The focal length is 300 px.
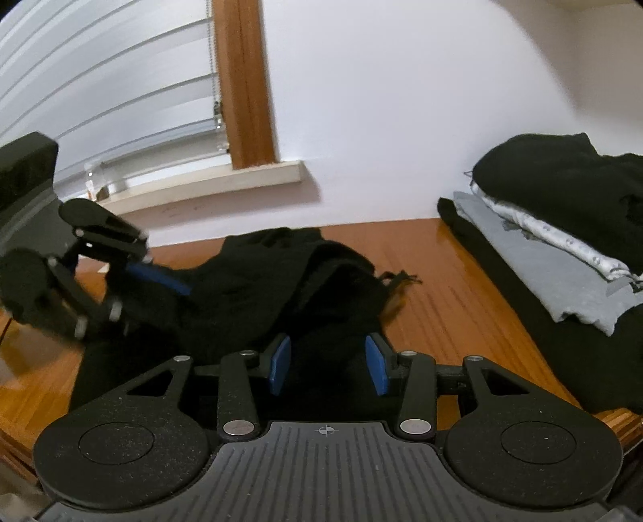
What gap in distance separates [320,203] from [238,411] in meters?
0.444

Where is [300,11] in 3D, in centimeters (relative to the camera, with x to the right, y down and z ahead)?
(-4.2, -39.5, 33.5)

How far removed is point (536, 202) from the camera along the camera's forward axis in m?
0.307

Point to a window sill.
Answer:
[201,184]

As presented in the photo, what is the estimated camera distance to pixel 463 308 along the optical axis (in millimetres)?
284

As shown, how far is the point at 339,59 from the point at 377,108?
0.099 metres

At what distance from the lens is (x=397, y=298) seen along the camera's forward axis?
1.030ft

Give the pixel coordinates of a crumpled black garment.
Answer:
(256, 289)

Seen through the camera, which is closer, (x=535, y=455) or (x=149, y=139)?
(x=535, y=455)

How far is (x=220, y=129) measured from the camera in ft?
1.503

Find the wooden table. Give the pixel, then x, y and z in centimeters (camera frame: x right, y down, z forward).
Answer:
(450, 281), at (13.9, 1.3, 32.8)

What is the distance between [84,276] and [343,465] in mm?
638

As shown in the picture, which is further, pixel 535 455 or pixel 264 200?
pixel 264 200

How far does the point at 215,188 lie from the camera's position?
43.1cm

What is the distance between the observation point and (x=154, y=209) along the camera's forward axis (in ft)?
1.593

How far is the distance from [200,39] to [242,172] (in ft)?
0.973

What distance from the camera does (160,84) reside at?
1.415ft

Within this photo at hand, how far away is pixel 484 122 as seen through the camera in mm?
414

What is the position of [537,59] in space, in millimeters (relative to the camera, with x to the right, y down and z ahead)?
(374, -378, 344)

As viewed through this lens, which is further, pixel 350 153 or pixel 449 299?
pixel 350 153
